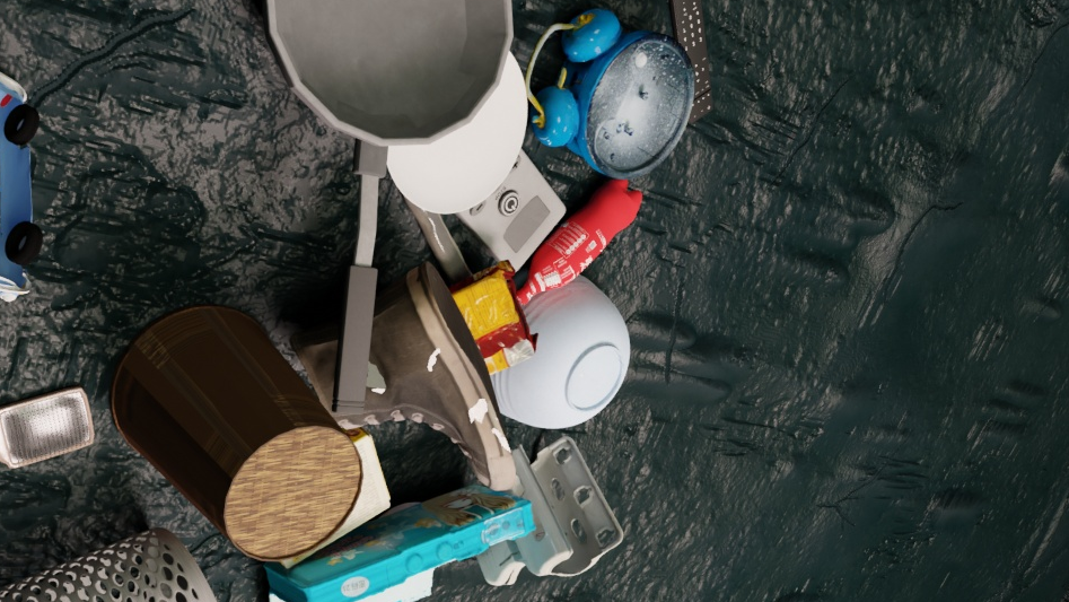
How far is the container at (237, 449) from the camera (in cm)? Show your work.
Opposite edges: (144, 329), (340, 525)
Real size ≈ 19.4 cm
Size in pixels = √((340 - 144)² + (525 - 329)²) = 277 px
Focal length ≈ 1040 px
Depth = focal length · real size / size in pixels = 1040 · 19.4 / 277 = 72.8 cm
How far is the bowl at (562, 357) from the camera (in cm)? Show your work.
Opposite edges: (575, 278), (575, 425)
Real size ≈ 13.5 cm
Size in pixels = 425 - 278 = 147 px
Depth = focal length · real size / size in pixels = 1040 · 13.5 / 147 = 95.5 cm
